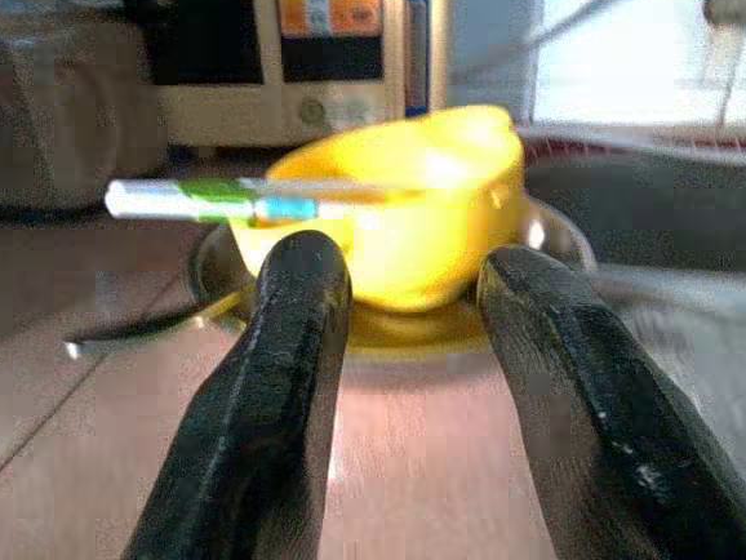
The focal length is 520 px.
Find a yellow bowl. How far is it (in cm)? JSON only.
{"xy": [414, 250], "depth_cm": 17.8}
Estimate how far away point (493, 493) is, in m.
0.137
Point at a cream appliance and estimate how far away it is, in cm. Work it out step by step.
Pixel: (285, 43)
Edge pixels: (149, 43), (445, 43)
Span in the image = 445 - 149 = 296 px
Real span ~ 20.2 cm
Distance from the camera = focal length * real span / span in the image = 520 * 20.2 / 296 = 35.5 cm
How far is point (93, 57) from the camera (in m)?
0.294
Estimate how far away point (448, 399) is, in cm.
16.8
